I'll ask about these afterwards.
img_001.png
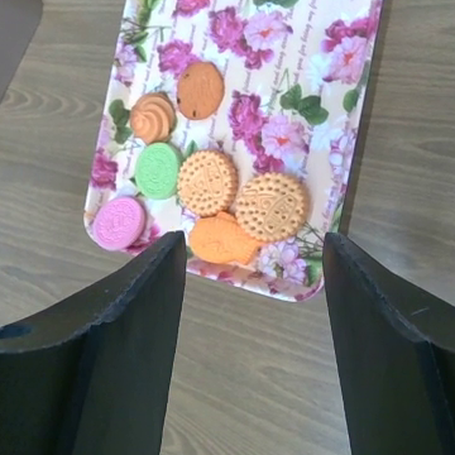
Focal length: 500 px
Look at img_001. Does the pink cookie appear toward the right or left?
left

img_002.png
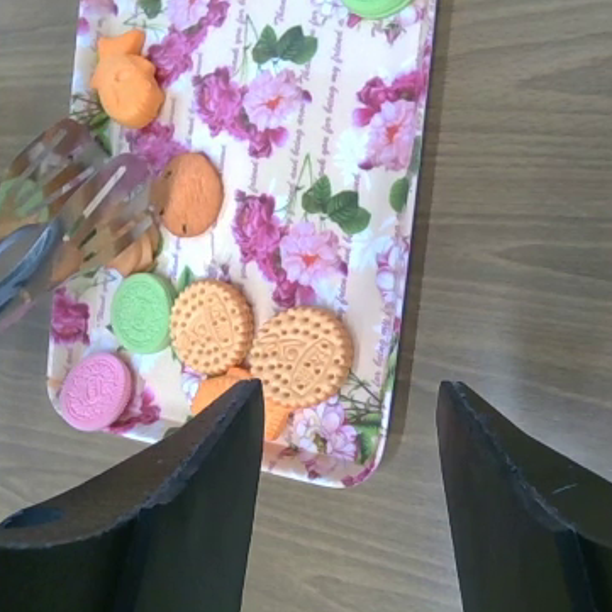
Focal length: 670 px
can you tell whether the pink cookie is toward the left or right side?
left

